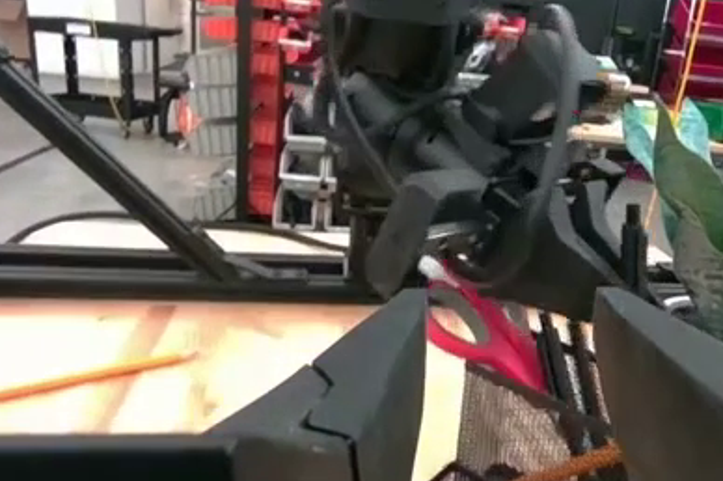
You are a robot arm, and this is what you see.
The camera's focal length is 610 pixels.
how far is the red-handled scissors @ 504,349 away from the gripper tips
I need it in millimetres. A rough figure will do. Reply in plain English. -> Close to 199mm.
